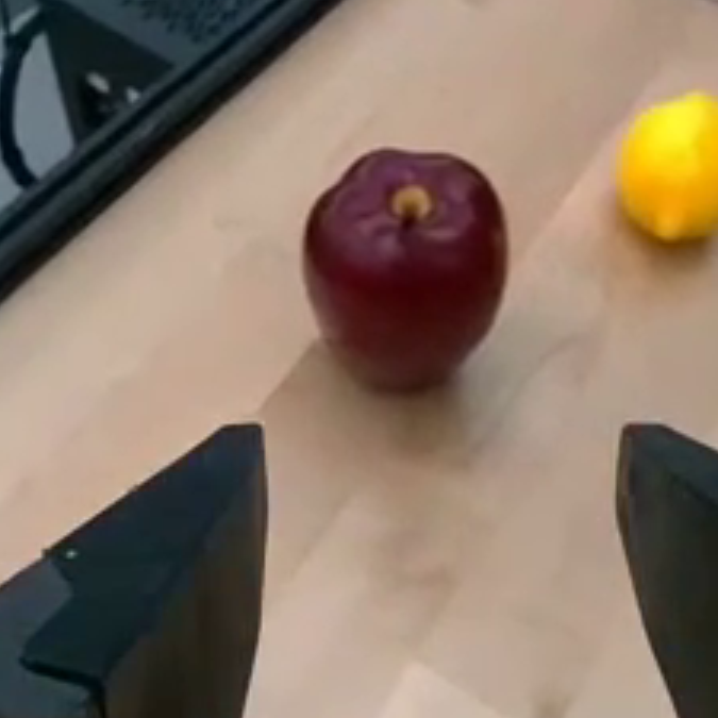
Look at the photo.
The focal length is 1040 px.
the apple located at 400,263 span across - 6.6 cm
farther target (the apple located at 400,263, the lemon) - the lemon
